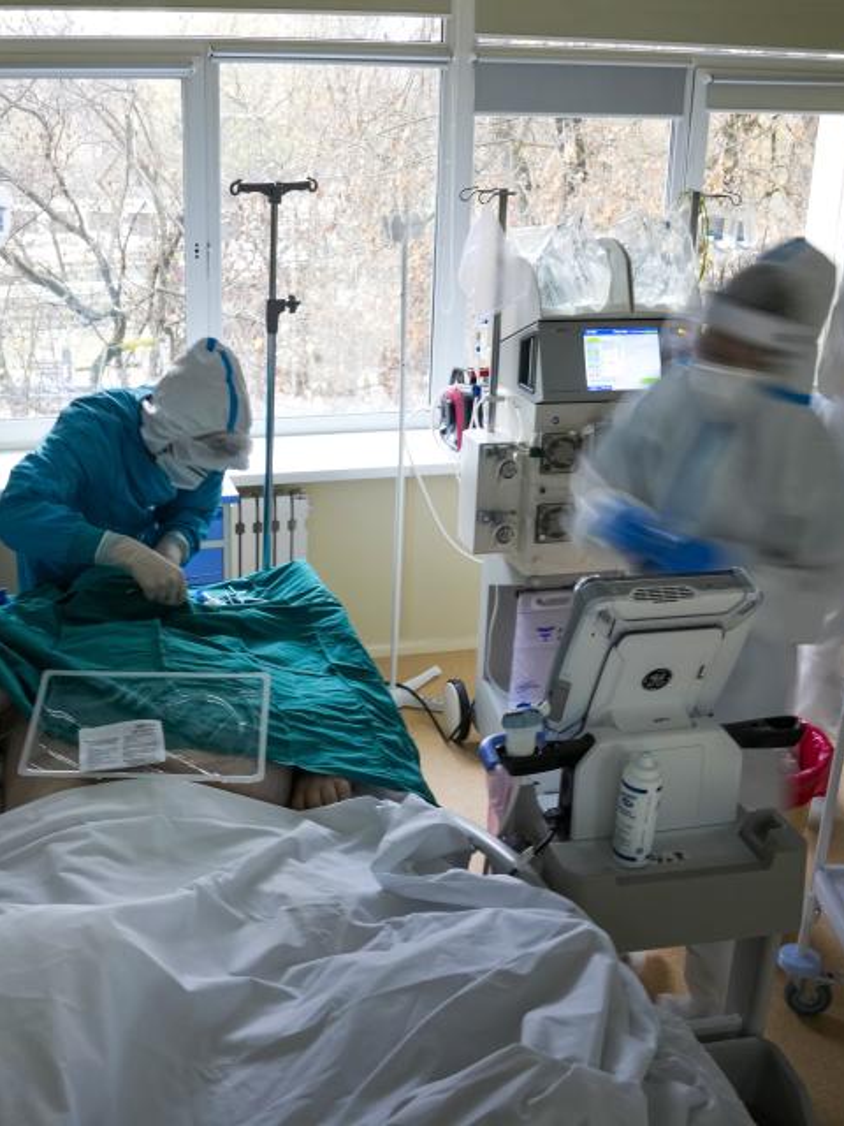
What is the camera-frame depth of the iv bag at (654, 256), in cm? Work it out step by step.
Edge pixels: (670, 212), (669, 312)
Actual size across the line of sight ≈ 27.9 cm
Size in pixels = √((670 − 669)² + (312 − 212)²) = 100 px
Focal length ≈ 1180 px
Depth = focal length × actual size ÷ size in pixels = 1180 × 27.9 ÷ 100 = 329.2 cm
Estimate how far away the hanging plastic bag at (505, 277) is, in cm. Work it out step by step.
Edge pixels: (485, 207), (485, 318)
Actual size across the line of sight ≈ 28.9 cm
Size in pixels = 318 − 207 = 111 px
Depth = focal length × actual size ÷ size in pixels = 1180 × 28.9 ÷ 111 = 307.2 cm
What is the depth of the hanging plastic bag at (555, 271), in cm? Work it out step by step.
Edge pixels: (506, 269), (611, 269)
Actual size across the line of sight ≈ 27.2 cm
Size in pixels = 611 − 506 = 105 px
Depth = focal length × actual size ÷ size in pixels = 1180 × 27.2 ÷ 105 = 305.7 cm
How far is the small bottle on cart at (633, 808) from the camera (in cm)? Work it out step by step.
Edge pixels: (645, 752), (629, 863)
Actual size across the line of sight ≈ 17.3 cm
Size in pixels = √((645 − 629)² + (863 − 752)²) = 112 px
Depth = focal length × actual size ÷ size in pixels = 1180 × 17.3 ÷ 112 = 182.3 cm
